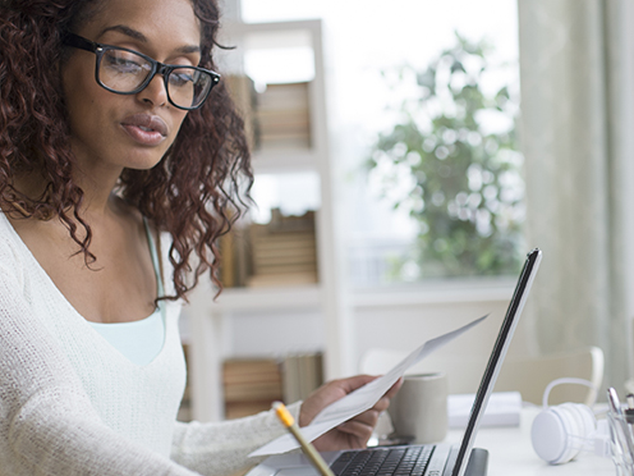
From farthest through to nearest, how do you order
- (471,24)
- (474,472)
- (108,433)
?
(471,24), (474,472), (108,433)

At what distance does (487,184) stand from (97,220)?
100 inches

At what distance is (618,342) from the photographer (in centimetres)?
332

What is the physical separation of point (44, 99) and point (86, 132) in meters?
0.07

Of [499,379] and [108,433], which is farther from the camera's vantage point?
[499,379]

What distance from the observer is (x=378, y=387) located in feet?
3.57

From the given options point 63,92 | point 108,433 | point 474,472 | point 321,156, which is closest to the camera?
point 108,433

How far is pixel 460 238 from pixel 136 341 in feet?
8.52

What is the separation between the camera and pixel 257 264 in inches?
125

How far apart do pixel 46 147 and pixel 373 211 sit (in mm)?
2679

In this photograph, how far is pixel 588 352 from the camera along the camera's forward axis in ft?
6.47

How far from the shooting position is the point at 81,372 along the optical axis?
113 cm

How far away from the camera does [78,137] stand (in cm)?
131

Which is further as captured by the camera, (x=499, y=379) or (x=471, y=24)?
(x=471, y=24)

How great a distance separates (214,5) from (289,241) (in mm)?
1734

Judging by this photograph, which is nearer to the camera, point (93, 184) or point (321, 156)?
point (93, 184)

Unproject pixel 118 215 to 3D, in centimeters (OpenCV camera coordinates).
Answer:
(-32, -4, 148)

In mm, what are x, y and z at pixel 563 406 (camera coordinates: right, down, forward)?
(360, 246, 1241)

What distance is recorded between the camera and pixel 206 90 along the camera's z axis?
4.55 ft

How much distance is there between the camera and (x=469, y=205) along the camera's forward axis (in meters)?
3.72

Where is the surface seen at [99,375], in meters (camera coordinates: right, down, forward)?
(-0.28, 0.18, 1.15)

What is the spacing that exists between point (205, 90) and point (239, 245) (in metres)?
1.80

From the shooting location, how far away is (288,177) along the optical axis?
3809mm
